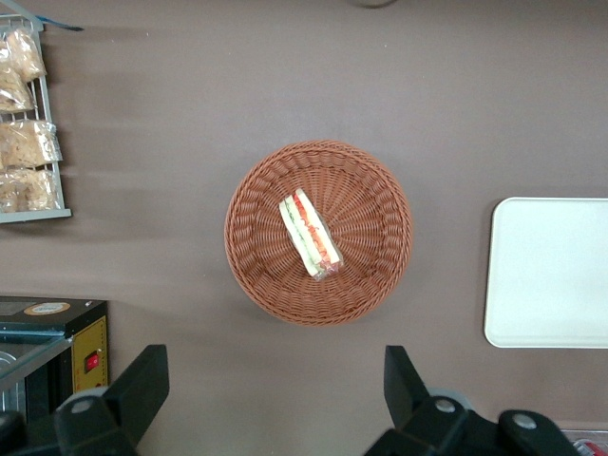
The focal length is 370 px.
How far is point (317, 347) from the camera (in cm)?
65.8
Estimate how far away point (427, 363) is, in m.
0.661
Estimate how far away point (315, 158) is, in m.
0.586
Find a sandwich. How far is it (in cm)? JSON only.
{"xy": [309, 233], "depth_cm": 53.3}
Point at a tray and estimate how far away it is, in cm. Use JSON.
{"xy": [551, 271], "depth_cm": 63.9}
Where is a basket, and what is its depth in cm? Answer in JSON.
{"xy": [257, 257], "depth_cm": 62.2}
